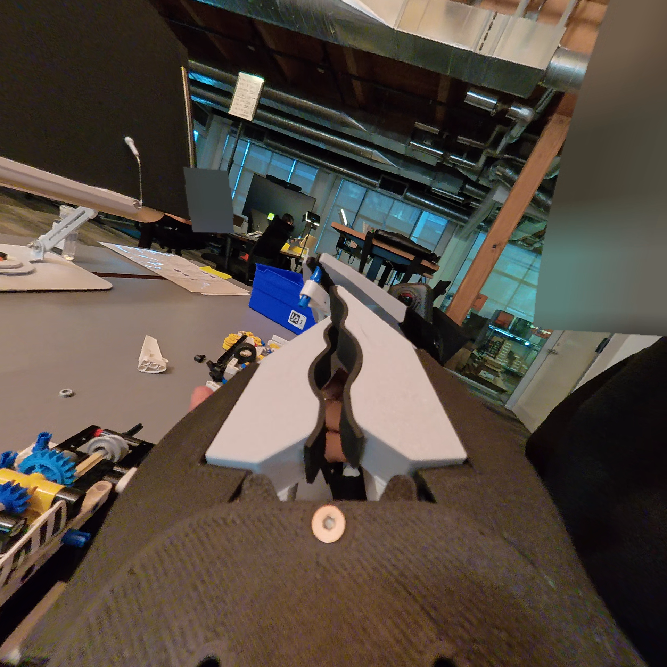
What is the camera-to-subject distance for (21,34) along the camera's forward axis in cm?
28.5

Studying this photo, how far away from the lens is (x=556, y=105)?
2.573m

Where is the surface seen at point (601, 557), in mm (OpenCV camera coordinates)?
(176, 147, 184)

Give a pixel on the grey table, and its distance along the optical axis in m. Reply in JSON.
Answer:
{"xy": [90, 335], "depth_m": 0.313}

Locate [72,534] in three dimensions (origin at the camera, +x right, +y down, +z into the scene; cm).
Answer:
(-10.8, 8.3, 11.6)

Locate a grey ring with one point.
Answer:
(66, 392)

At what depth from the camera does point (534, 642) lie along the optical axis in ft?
0.126

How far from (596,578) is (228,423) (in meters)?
0.260

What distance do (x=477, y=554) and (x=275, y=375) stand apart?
6.4 cm

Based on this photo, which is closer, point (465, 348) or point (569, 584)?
point (569, 584)

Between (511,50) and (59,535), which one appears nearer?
(59,535)

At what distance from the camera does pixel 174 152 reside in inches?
18.45

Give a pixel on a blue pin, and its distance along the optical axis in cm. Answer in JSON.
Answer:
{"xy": [316, 274], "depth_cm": 14.4}

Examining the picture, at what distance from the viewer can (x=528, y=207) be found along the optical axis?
11.966 feet

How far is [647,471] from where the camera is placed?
18.8cm

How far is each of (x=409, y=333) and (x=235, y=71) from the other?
21.783ft

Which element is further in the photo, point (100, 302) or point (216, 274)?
point (216, 274)

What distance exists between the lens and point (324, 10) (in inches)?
88.82

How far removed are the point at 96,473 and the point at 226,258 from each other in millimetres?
2559

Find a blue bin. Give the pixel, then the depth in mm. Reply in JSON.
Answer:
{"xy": [276, 296], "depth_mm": 620}

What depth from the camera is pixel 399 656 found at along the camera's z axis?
37 millimetres
